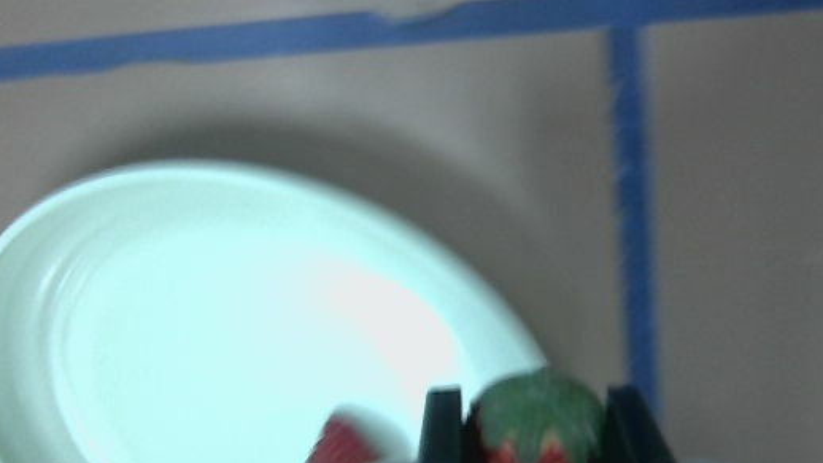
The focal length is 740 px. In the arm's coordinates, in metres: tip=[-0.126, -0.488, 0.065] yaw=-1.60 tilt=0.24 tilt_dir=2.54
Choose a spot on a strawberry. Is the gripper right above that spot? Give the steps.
Strawberry: at (536, 425)
Where the gripper would land: (536, 432)
Offset right in the picture ≈ 0.001 m
Offset up in the picture ≈ 0.015 m
Picture right, in the arm's axes = (cos(yaw), sin(yaw)) = (cos(-1.60), sin(-1.60)) = (-0.029, -1.000)
Picture up, in the arm's axes = (-sin(yaw), cos(yaw)) = (1.000, -0.029)
Move = offset right · picture right + offset up · picture up = 0.001 · (-0.029, -1.000) + 0.015 · (1.000, -0.029) = (0.015, -0.001) m
Target = tip + move = (-0.126, -0.488) + (0.015, -0.001) = (-0.111, -0.489) m
Distance to move = √(0.015² + (-0.001)²) = 0.015 m
Lined up (within 0.02 m)? 0.015 < 0.02, so yes
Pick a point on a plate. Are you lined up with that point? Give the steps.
Plate: at (172, 322)
Where the gripper would land: (536, 432)
Offset right in the picture ≈ -0.122 m
Offset up in the picture ≈ -0.014 m, ignoring height (the point only appears above the landing spot because of the viewpoint)
Picture right, in the arm's axes = (cos(yaw), sin(yaw)) = (cos(-1.60), sin(-1.60)) = (-0.029, -1.000)
Picture up, in the arm's axes = (-sin(yaw), cos(yaw)) = (1.000, -0.029)
Move = offset right · picture right + offset up · picture up = -0.122 · (-0.029, -1.000) + (-0.014) · (1.000, -0.029) = (-0.010, 0.122) m
Target = tip + move = (-0.126, -0.488) + (-0.010, 0.122) = (-0.136, -0.366) m
Distance to move = √((-0.010)² + 0.122²) = 0.122 m
Lined up (within 0.02 m)? 0.122 ≥ 0.02, so no
